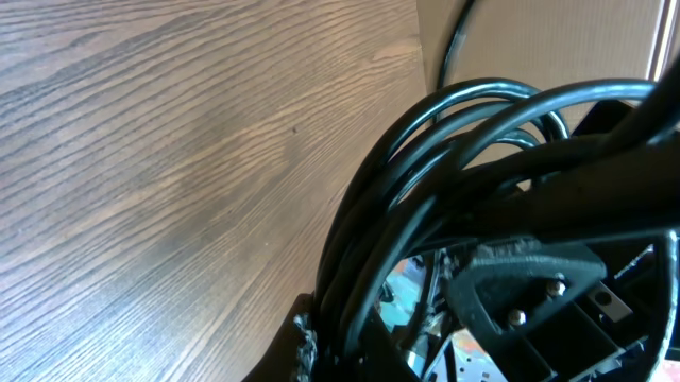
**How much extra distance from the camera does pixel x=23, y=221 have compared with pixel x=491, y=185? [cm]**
roughly 15.1 cm

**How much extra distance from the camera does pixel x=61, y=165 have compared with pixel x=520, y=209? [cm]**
roughly 17.1 cm

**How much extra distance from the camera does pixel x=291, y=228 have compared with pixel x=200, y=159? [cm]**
roughly 12.6 cm

